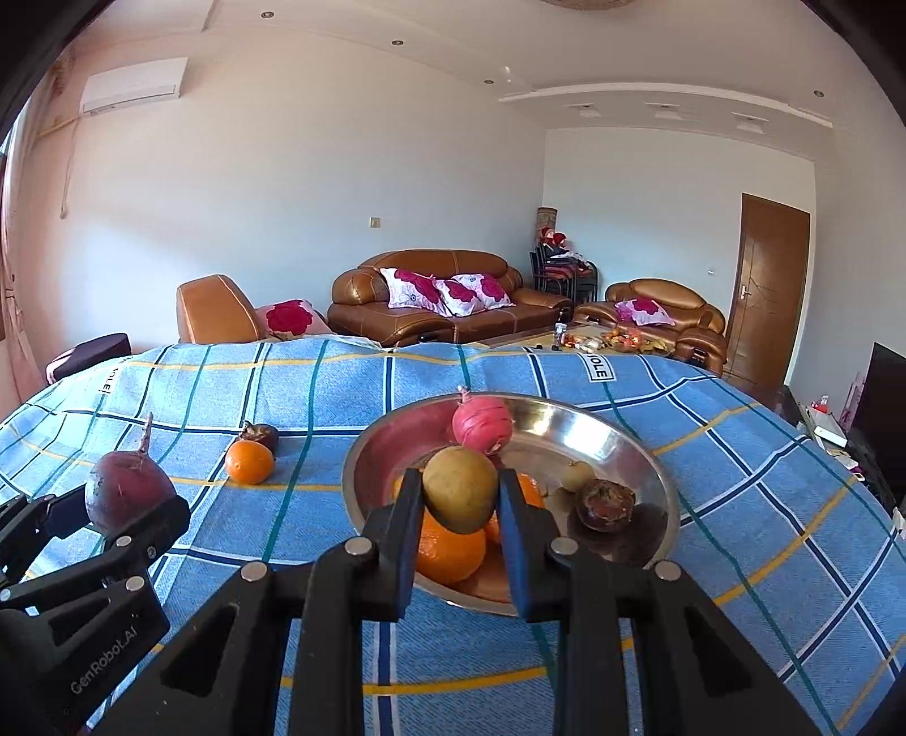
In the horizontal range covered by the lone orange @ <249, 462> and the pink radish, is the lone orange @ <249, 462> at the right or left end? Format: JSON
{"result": "left"}
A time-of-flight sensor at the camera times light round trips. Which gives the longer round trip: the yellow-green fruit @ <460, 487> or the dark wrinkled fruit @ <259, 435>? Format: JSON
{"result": "the dark wrinkled fruit"}
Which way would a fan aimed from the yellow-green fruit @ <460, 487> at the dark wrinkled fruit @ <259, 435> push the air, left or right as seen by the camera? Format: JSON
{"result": "left"}
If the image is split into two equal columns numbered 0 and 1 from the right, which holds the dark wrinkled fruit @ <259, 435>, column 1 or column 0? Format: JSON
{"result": "column 1"}
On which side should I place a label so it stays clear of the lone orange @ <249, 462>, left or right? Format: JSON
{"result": "right"}
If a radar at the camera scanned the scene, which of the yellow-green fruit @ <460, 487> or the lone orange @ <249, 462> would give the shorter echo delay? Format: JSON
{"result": "the yellow-green fruit"}
